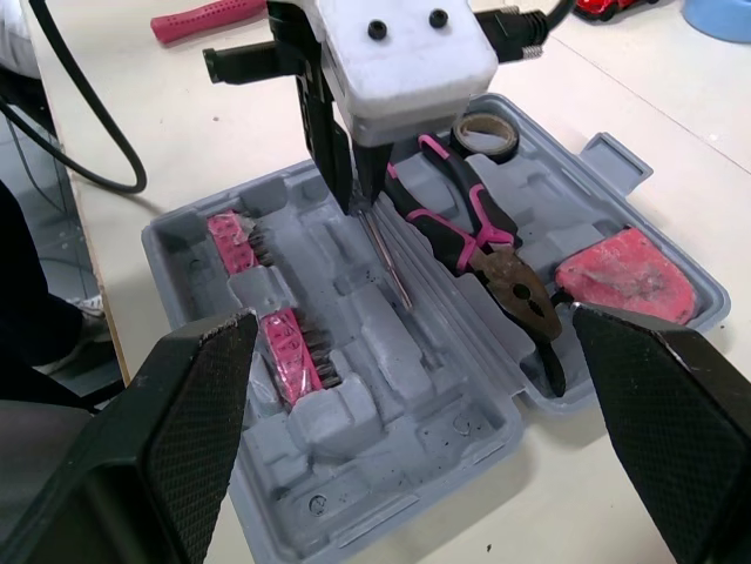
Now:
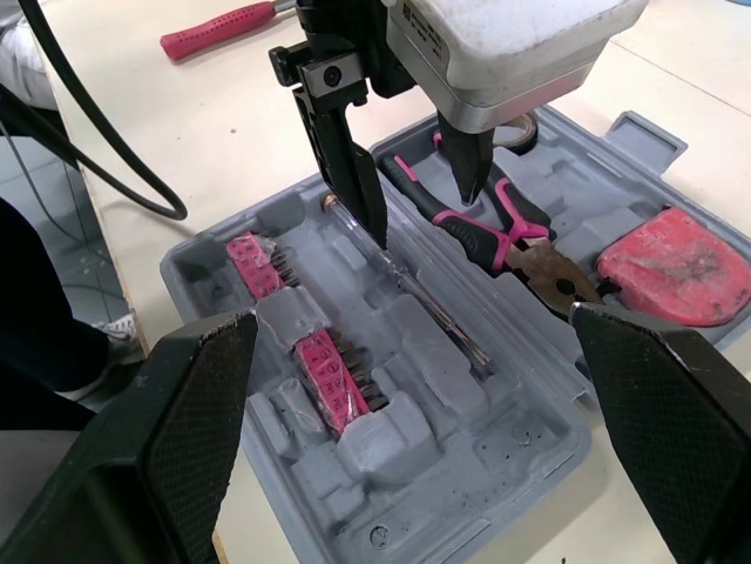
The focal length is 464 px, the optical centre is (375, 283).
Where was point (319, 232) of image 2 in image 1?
[299, 217]
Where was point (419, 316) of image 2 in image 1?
[381, 306]
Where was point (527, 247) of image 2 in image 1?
[491, 251]
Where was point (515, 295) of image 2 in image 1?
[473, 295]
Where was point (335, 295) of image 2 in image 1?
[305, 278]
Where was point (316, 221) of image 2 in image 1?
[297, 207]
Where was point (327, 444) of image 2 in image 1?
[280, 415]
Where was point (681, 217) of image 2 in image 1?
[638, 238]
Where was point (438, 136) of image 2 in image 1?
[423, 138]
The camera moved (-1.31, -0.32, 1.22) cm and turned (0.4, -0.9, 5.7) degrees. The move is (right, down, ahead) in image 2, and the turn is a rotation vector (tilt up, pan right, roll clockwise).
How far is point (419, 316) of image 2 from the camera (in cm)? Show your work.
Same point in image 1: (381, 306)
Lens distortion: small
With the camera's turn undone = (381, 306) rotated by (-0.4, 0.9, -5.7) degrees = (391, 308)
Disparity in x = 391 - 419 = -28 px
Pixels from centre = 391 - 375 = 16 px
Depth = (focal length * move right - pixels from centre * move ahead) / disparity = (464 * (-1.31) - 16 * 1.22) / (-28) = (-607.84 - 19.52) / (-28) = -627.36 / (-28) = 22.4 cm
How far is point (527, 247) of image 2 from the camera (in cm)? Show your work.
Same point in image 1: (491, 251)
Lens distortion: small
With the camera's turn undone = (491, 251) rotated by (-0.4, 0.9, -5.7) degrees = (495, 242)
Disparity in x = 495 - 527 = -32 px
Pixels from centre = 495 - 375 = 120 px
Depth = (focal length * move right - pixels from centre * move ahead) / disparity = (464 * (-1.31) - 120 * 1.22) / (-32) = (-607.84 - 146.4) / (-32) = -754.24 / (-32) = 23.6 cm
